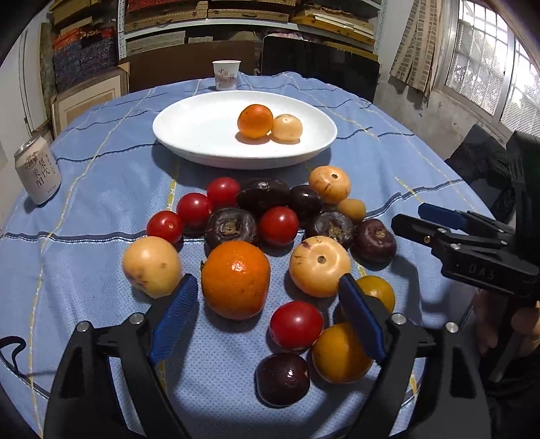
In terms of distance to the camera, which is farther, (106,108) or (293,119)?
(106,108)

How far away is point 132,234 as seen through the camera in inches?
6.10

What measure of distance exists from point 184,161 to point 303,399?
257mm

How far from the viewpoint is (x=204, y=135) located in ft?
0.86

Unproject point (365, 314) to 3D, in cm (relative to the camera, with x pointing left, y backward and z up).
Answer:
(-4.3, -7.6, -4.0)

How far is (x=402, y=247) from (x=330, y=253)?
0.10 m

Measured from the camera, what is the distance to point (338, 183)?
18.6 cm

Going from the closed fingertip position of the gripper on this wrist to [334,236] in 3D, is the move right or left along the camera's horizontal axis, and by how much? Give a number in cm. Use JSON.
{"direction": "right", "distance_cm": 5.1}

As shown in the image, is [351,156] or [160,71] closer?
[351,156]

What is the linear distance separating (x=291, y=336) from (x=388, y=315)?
2.03 inches

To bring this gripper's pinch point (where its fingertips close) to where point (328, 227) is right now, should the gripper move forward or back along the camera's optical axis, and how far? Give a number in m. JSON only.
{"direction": "forward", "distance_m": 0.025}

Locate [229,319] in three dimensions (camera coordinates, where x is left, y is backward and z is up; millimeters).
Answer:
(24, -122, -62)

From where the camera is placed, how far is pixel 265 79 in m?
0.56

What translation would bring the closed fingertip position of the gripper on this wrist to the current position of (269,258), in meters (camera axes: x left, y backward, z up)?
(-0.002, -0.026, 0.008)

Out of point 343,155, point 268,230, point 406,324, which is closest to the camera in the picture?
point 406,324

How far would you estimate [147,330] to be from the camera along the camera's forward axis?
0.06m

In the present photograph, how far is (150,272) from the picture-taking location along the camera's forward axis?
0.10 m

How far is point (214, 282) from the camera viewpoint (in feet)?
0.34

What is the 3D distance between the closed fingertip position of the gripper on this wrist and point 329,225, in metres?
0.07

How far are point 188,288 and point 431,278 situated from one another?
0.21m

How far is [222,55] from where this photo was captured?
0.98 metres

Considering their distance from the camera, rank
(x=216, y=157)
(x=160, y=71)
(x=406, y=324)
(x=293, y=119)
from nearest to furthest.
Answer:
1. (x=406, y=324)
2. (x=216, y=157)
3. (x=293, y=119)
4. (x=160, y=71)

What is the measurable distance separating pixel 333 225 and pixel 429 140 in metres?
1.59

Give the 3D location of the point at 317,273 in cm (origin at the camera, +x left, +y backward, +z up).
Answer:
(-3.0, -11.8, -3.0)

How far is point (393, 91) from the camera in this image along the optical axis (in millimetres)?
1218

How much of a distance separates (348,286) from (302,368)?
50 millimetres
